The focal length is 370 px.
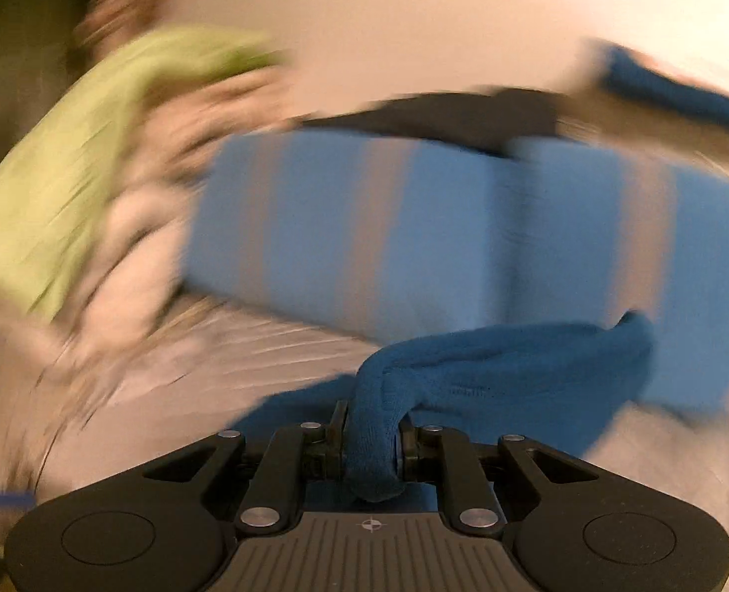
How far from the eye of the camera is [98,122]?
0.42 metres

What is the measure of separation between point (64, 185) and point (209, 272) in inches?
12.32

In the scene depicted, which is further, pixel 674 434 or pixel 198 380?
pixel 198 380

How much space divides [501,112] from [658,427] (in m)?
0.49

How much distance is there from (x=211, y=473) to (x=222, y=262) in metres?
0.60

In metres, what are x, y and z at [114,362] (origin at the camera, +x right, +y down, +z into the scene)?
(-0.387, 0.096, 0.477)

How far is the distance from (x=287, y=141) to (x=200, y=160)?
0.730 ft

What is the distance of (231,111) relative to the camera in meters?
0.68

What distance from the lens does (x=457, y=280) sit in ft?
1.57

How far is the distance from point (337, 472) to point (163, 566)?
2.24 inches

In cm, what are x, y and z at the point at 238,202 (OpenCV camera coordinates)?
(-21.2, -16.1, 59.7)

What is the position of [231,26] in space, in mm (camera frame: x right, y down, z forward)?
(-417, -861, 898)

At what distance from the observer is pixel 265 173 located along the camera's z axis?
0.58m

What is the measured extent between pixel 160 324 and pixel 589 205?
705mm

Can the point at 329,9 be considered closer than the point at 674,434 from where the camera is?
No

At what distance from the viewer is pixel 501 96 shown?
51.8 cm

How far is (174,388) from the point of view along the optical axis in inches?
18.80

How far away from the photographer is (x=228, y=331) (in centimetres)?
61.1

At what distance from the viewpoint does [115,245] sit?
0.52m

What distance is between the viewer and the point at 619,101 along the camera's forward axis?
0.40 meters

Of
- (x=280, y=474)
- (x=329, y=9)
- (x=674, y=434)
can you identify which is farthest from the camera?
(x=329, y=9)

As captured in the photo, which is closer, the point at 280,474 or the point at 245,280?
the point at 280,474

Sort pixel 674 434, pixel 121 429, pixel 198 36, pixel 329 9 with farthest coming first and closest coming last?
pixel 329 9 > pixel 198 36 > pixel 121 429 > pixel 674 434
